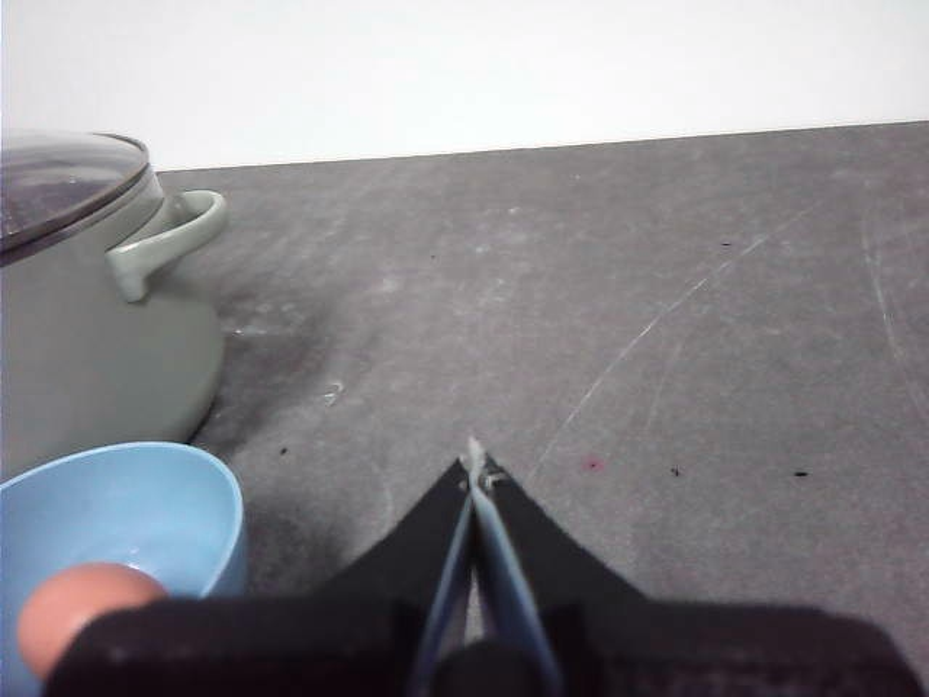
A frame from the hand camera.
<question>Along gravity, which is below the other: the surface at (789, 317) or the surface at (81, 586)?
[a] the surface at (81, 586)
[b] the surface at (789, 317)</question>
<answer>b</answer>
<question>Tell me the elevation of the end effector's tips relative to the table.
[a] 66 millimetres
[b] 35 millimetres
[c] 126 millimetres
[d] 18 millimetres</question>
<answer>c</answer>
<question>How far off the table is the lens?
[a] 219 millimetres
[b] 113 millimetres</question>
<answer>a</answer>
